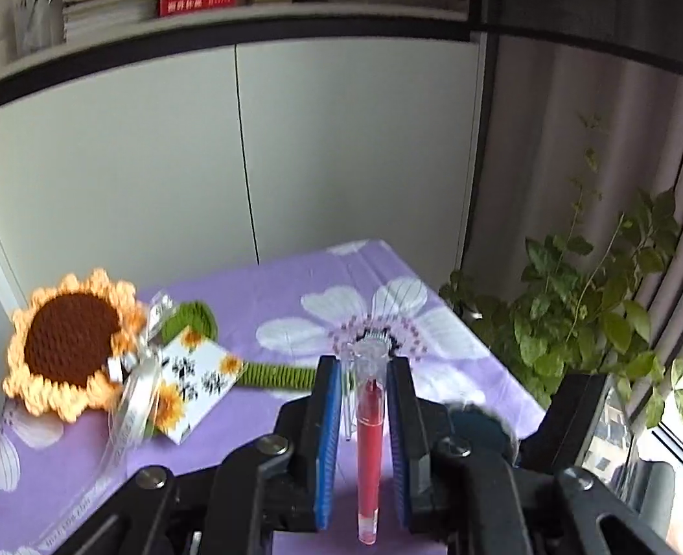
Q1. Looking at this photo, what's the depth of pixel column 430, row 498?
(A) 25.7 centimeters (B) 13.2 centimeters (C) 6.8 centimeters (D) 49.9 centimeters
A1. (C) 6.8 centimeters

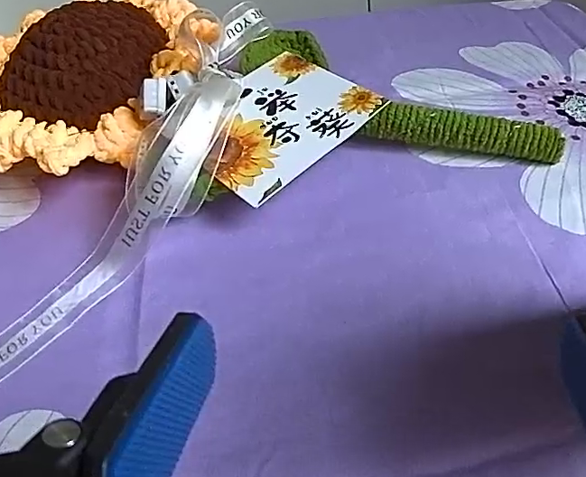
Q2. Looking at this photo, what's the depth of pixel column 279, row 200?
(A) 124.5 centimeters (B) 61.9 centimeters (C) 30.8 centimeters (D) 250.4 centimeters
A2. (C) 30.8 centimeters

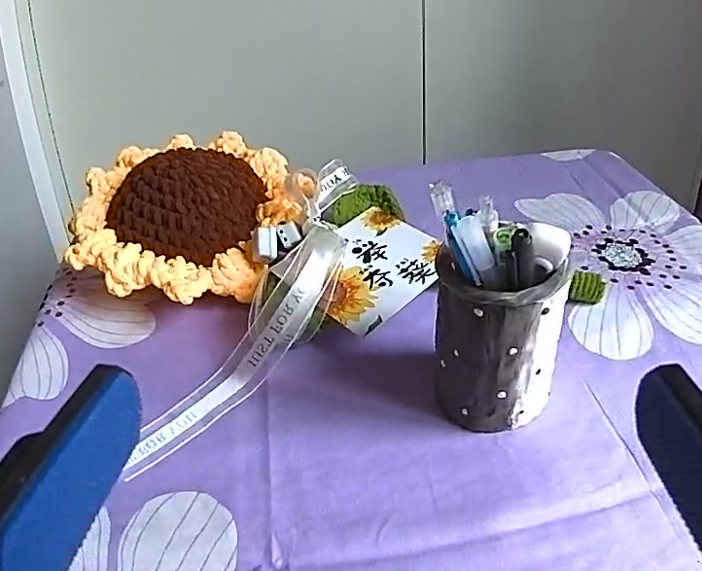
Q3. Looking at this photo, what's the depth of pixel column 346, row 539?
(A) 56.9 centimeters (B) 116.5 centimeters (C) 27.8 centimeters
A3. (C) 27.8 centimeters

